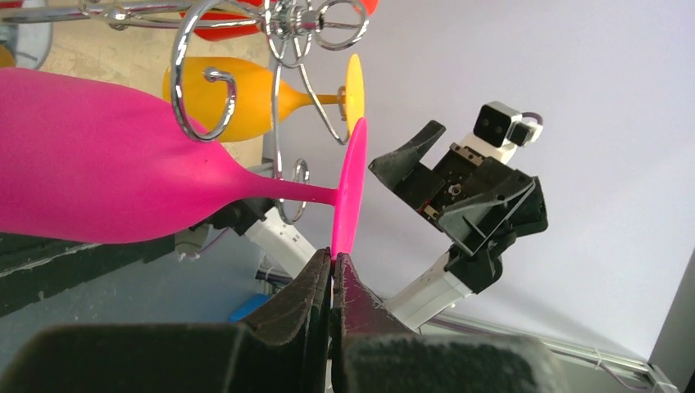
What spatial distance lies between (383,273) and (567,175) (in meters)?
0.461

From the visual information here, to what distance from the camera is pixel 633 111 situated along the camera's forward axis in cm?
66.1

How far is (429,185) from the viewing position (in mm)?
413

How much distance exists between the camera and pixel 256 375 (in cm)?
4.0

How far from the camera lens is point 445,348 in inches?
1.26

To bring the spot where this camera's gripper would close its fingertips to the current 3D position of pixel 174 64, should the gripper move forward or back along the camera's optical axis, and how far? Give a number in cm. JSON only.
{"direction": "back", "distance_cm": 3.5}

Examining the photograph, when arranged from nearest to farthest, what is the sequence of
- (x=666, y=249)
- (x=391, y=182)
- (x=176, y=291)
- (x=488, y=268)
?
1. (x=391, y=182)
2. (x=488, y=268)
3. (x=176, y=291)
4. (x=666, y=249)

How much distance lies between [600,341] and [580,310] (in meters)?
0.079

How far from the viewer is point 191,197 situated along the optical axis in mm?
151

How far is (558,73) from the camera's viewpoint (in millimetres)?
685

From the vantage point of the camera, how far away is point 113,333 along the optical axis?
0.032 m

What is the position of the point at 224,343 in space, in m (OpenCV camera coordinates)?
(-0.012, 0.013, 0.032)

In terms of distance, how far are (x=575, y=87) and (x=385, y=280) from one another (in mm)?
585

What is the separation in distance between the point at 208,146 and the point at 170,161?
0.020 metres

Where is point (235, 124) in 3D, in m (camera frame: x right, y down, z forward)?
(-0.105, -0.067, 0.313)

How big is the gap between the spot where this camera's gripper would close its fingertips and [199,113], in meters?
0.230

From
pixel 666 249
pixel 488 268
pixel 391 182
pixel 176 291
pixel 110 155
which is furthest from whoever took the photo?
pixel 666 249

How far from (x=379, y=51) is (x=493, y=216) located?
54.5cm

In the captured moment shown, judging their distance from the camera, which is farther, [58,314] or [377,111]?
[377,111]

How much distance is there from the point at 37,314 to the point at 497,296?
0.808 meters

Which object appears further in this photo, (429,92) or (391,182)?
(429,92)

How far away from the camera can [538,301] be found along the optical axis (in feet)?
2.546

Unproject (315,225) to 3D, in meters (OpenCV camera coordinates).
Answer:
(-0.094, 0.066, 0.899)

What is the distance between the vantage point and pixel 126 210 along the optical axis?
5.45 inches

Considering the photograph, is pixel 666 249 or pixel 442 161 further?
pixel 666 249

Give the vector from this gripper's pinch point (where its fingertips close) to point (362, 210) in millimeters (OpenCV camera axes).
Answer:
(32, 3, 710)

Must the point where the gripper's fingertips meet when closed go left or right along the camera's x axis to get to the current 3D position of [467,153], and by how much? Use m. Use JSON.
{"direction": "right", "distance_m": 0.142}
